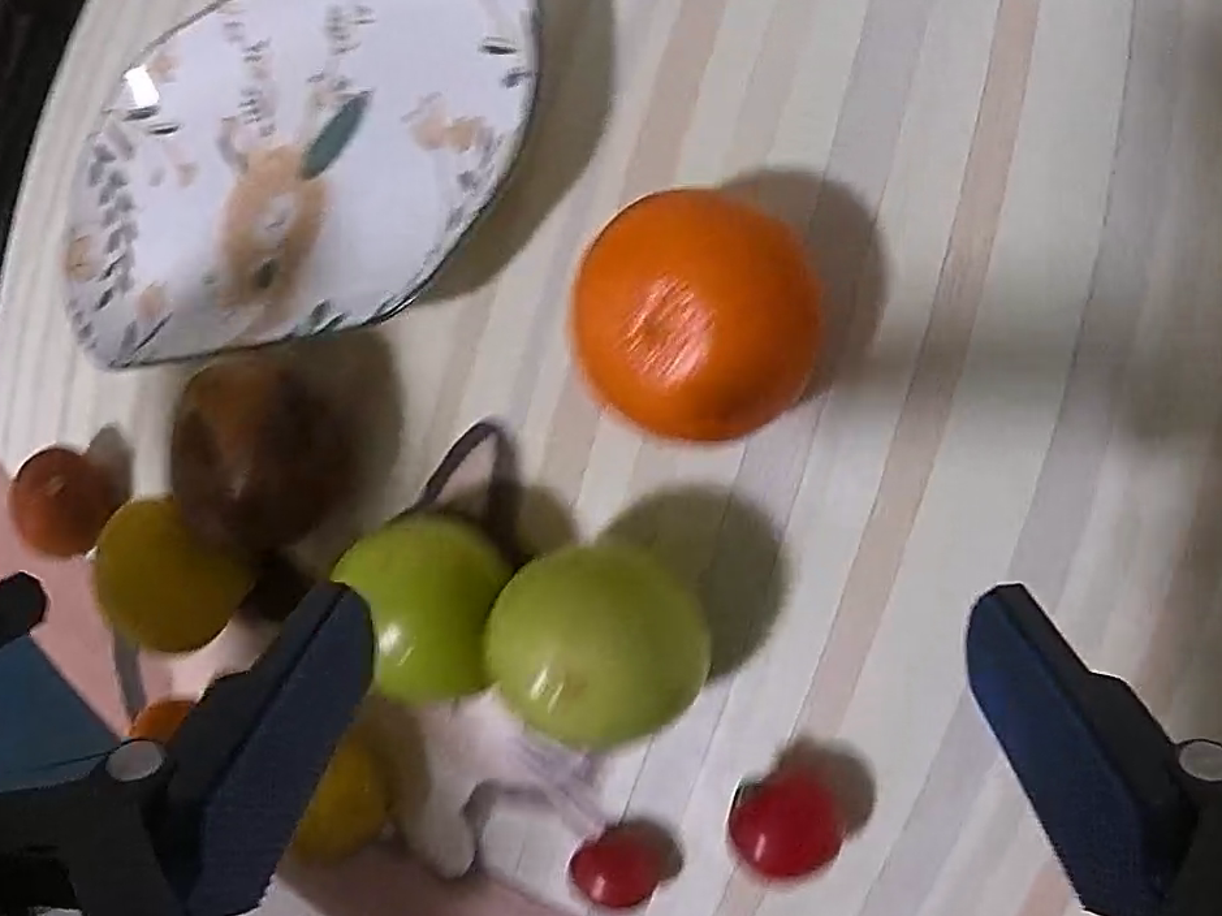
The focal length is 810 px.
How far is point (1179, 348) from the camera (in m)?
0.180
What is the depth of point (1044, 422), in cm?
19.2
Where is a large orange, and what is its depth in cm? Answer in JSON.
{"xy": [700, 315], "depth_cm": 17.7}
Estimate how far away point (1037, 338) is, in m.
0.194
